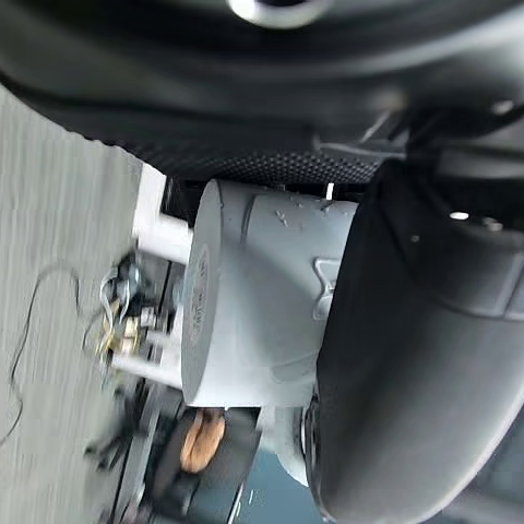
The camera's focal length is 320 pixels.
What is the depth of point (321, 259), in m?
0.077
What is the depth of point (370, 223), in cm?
5.1
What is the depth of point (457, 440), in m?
0.049
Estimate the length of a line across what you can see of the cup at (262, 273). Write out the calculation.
Actual size: about 5.6 cm
Edges: (234, 408), (280, 191)
Apparent size = sqrt((280 - 234)^2 + (408 - 191)^2) = 222 px
